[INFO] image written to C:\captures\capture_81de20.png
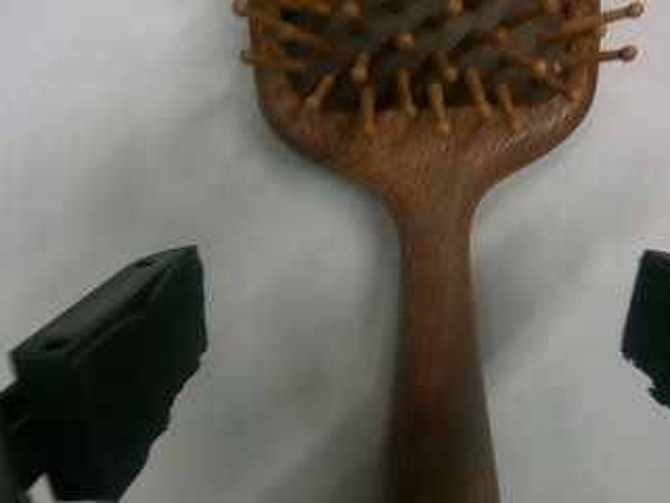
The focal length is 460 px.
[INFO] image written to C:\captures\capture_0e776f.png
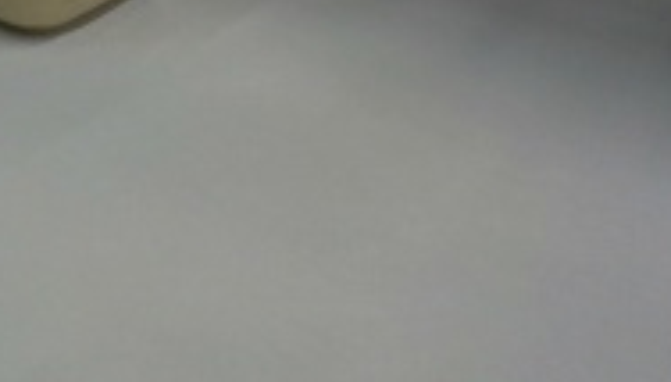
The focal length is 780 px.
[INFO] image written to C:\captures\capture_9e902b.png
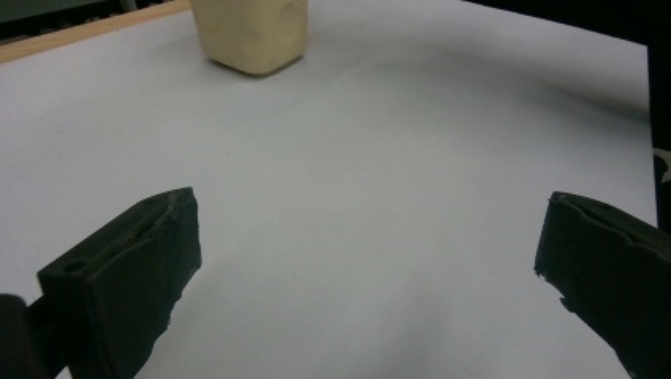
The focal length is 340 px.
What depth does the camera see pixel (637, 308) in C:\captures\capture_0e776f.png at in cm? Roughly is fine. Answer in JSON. {"value_cm": 24}
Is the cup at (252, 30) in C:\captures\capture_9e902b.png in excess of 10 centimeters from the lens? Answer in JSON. {"value": true}
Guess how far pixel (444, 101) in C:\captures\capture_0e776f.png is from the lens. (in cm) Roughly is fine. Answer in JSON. {"value_cm": 32}
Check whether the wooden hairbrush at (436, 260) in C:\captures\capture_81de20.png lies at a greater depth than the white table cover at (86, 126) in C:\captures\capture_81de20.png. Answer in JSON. {"value": false}
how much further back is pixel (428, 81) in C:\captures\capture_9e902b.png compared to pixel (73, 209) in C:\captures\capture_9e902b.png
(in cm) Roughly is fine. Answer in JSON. {"value_cm": 14}
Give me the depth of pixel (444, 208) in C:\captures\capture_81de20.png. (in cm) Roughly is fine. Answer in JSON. {"value_cm": 10}
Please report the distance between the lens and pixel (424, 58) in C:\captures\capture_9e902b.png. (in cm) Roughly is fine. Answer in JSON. {"value_cm": 37}
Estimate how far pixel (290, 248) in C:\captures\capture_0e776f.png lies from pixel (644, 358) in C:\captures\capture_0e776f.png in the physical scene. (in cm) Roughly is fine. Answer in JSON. {"value_cm": 10}
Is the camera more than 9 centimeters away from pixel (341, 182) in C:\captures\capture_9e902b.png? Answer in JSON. {"value": true}
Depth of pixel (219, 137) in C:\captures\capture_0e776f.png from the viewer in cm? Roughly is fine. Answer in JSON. {"value_cm": 27}
